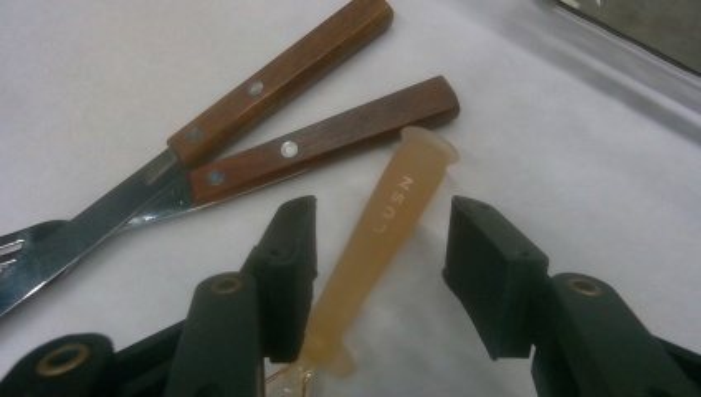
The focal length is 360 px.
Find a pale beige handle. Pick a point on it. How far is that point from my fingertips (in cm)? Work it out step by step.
Where the fingertips would meet: pixel (378, 219), depth ~ 11.2 cm
Pale beige handle: pixel (415, 171), depth ~ 11.1 cm
Ahead = object depth - fingertip depth = 11.1 - 11.2 = -0.1 cm
Right of the fingertips ~ 1.2 cm
Down from the fingertips ~ -1.5 cm
Total distance = sqrt(ahead**2 + right**2 + down**2) = sqrt((-0.1)**2 + 1.2**2 + (-1.5)**2) = 1.9 cm
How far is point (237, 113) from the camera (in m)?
0.127
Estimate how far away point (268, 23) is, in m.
0.151
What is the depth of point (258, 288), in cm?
6.9
